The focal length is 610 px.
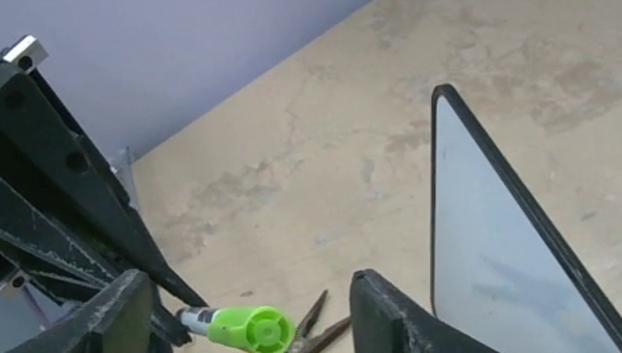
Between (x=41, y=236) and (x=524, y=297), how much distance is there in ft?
0.669

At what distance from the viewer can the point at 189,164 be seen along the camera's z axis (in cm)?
79.1

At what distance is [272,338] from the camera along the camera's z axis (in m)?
0.144

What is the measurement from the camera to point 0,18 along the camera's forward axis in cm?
71.6

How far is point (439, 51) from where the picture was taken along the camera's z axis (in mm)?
714

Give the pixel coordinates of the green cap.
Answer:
(252,329)

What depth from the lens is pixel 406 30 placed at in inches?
30.44

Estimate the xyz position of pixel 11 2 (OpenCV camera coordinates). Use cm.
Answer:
(-35.8, -20.9, 71.1)

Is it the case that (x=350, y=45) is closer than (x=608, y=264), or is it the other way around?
(x=608, y=264)

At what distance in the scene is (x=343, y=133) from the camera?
690 mm

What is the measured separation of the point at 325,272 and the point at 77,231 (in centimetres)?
35.5

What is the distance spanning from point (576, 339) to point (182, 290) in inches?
5.92

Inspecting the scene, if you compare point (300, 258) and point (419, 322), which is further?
point (300, 258)

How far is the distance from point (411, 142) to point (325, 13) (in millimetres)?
315

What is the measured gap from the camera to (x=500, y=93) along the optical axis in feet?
2.051

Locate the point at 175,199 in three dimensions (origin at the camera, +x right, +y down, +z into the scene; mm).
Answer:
(-170, 29, 751)

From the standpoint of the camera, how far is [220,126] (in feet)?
2.684

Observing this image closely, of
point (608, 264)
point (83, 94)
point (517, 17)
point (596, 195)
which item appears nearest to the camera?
point (608, 264)
